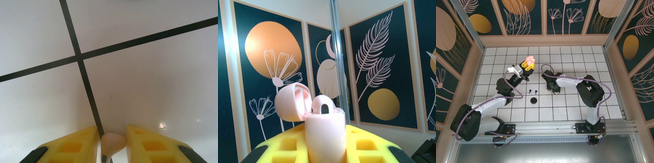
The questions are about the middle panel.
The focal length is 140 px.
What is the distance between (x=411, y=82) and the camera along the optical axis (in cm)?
65.1

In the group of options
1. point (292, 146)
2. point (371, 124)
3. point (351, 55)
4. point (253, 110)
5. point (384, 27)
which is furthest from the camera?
point (351, 55)

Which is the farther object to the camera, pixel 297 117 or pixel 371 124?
pixel 371 124

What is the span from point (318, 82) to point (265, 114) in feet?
1.08

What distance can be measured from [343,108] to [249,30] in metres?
0.69

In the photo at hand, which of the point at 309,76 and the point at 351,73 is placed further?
the point at 351,73

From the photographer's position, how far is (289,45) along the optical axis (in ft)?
2.16

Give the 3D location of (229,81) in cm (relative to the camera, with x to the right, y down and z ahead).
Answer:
(-33.8, -0.3, 46.5)

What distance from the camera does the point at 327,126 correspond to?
0.188ft

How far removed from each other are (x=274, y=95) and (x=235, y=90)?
0.476 ft

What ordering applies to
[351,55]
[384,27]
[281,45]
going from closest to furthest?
[281,45], [384,27], [351,55]

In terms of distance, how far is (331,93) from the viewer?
850 millimetres

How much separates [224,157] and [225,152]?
0.02 m

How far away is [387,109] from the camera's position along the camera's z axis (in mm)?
739

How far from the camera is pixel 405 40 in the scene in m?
0.65

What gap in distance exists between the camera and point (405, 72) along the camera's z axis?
66.4cm

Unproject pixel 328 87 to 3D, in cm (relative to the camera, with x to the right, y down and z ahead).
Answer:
(1.6, 3.0, 84.1)

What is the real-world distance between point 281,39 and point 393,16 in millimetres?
564

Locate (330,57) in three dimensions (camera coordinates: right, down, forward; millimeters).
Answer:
(27, -161, 875)

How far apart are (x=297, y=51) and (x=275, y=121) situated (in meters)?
0.36

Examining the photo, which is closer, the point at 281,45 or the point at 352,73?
the point at 281,45

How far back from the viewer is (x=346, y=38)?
0.87 metres

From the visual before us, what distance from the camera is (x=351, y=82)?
0.88 meters
